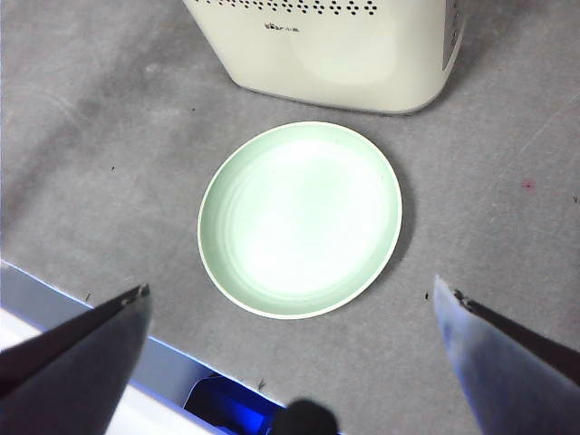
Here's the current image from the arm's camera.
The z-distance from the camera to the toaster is 34.1 cm.
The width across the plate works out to 19.7 cm.
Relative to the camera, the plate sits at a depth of 40.6 cm.
